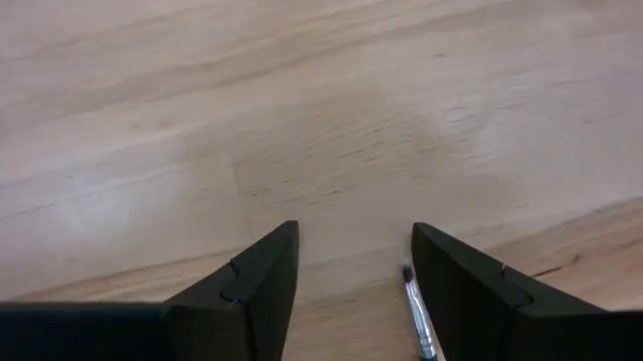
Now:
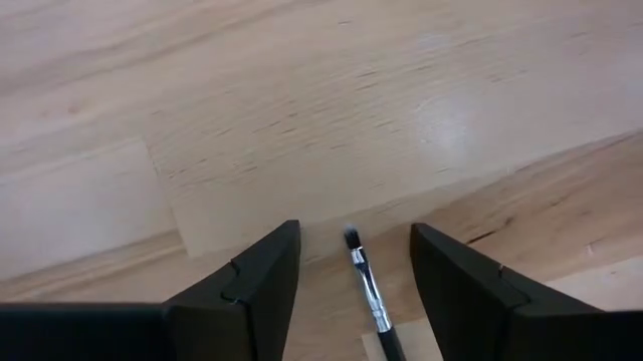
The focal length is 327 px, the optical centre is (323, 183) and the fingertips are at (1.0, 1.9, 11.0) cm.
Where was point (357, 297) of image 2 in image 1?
[410, 328]
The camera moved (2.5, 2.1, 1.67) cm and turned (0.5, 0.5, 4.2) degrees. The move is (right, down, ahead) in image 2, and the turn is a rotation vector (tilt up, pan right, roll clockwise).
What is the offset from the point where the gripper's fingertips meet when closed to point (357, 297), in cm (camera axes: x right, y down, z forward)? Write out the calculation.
Same point in image 1: (410, 328)
Lens distortion: small
Corrected for the turn = (410, 328) rotated by (-0.5, -0.5, -4.2) degrees = (418, 324)
Parallax in x = 418 − 357 = 61 px
Pixels from centre = 418 − 323 = 95 px
Depth = (focal length × move right − pixels from centre × move ahead) ÷ parallax = (327 × 2.5 − 95 × 1.67) ÷ 61 = (817.5 − 158.65) ÷ 61 = 658.85 ÷ 61 = 10.8 cm
Right of the camera = (x − centre x) × depth ÷ focal length = (357 − 323) × 10.8 ÷ 327 = 1.1 cm
Down from the camera = (y − centre y) × depth ÷ focal length = (297 − 183) × 10.8 ÷ 327 = 3.8 cm
Offset = (right, down, depth) − fingertips = (1.1, 3.8, 10.8) − (1.0, 1.9, 11.0) = (0.1, 1.9, -0.2) cm
Between the fingers? maybe
